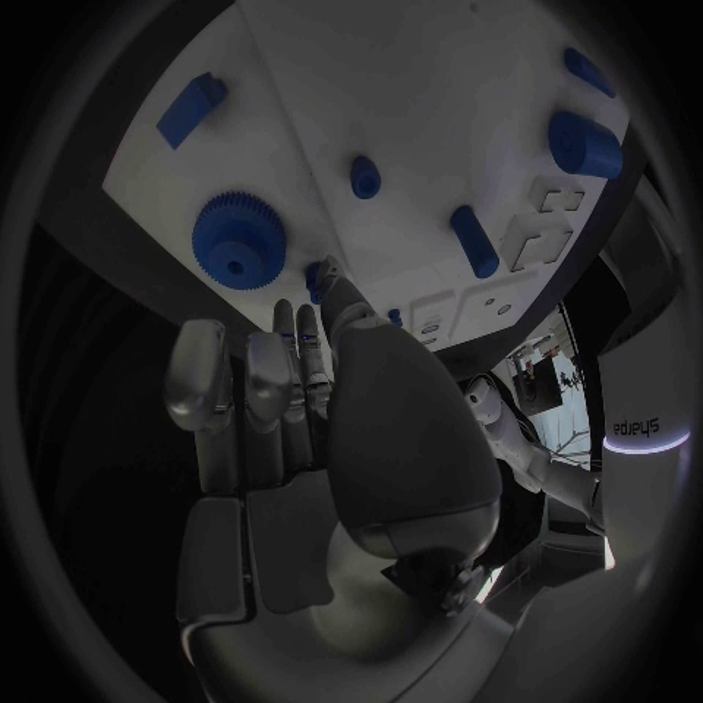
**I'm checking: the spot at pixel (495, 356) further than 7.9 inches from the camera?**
Yes

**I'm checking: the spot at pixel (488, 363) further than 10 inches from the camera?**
Yes

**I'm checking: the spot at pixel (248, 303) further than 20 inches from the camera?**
No

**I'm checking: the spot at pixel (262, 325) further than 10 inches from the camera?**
No

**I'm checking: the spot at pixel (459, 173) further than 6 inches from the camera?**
No

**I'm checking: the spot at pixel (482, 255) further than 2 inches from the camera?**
Yes

